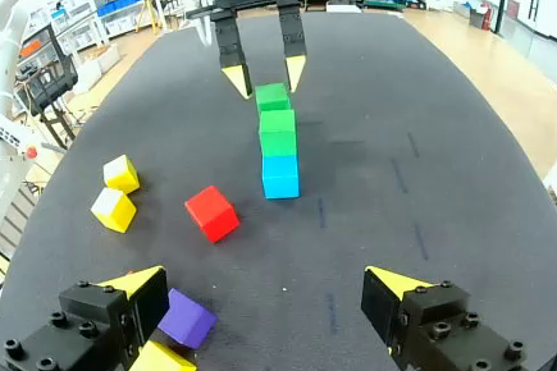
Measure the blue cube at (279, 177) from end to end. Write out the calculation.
True size ≈ 3.7 cm
Edges: (279, 157), (281, 198)
Apparent size = √((281 - 279)² + (198 - 157)²) = 41 px
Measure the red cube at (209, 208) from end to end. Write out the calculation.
True size ≈ 4.2 cm
Edges: (198, 193), (228, 233)
Apparent size = √((228 - 198)² + (233 - 193)²) = 50 px
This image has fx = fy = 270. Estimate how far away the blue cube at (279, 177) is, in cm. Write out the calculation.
Distance from the camera = focal length × true size / apparent size = 270 × 3.7 / 41 = 24.4 cm
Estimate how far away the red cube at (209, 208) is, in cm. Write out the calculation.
Distance from the camera = focal length × true size / apparent size = 270 × 4.2 / 50 = 22.7 cm
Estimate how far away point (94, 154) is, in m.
0.33
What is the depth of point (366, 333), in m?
0.16
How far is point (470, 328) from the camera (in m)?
0.05
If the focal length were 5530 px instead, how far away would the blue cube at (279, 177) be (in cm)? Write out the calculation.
Distance from the camera = focal length × true size / apparent size = 5530 × 3.7 / 41 = 499.0 cm
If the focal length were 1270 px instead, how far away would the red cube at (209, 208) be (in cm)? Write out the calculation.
Distance from the camera = focal length × true size / apparent size = 1270 × 4.2 / 50 = 106.7 cm
